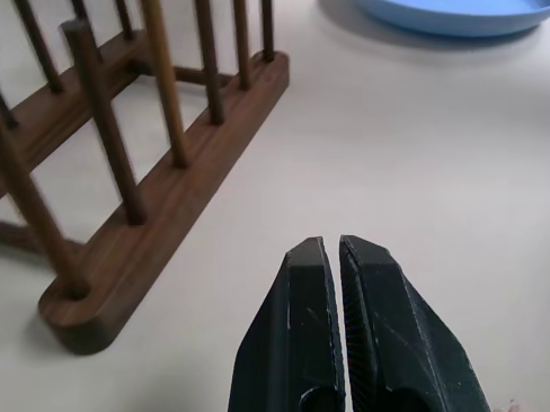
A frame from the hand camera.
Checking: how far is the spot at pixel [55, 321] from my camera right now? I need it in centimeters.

14.9 centimeters.

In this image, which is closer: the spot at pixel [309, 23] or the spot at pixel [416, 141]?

The spot at pixel [416, 141].

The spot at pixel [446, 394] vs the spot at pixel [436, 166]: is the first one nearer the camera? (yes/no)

Yes.

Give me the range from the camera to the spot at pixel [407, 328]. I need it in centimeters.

6.7 centimeters.

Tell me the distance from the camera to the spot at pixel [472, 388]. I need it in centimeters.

6.1 centimeters.

